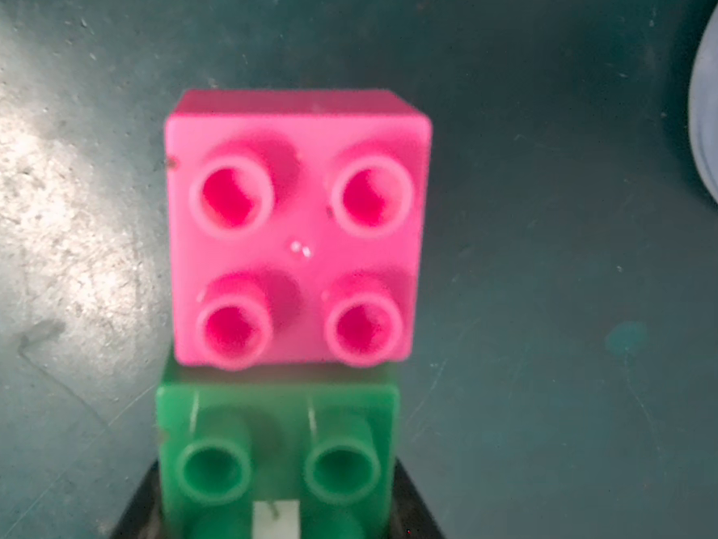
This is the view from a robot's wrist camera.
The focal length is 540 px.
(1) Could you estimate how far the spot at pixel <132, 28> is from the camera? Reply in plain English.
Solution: Approximately 0.139 m.
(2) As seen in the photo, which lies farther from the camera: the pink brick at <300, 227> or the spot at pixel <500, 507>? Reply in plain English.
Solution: The spot at pixel <500, 507> lies farther out.
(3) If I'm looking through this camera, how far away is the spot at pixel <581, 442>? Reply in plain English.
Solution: The spot at pixel <581, 442> sits about 0.236 m away.
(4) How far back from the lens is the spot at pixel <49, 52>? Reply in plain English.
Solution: It's about 0.137 m away.
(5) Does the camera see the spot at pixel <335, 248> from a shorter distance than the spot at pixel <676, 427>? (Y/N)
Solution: Y.
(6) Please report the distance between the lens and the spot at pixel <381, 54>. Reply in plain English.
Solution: Close to 0.159 m.
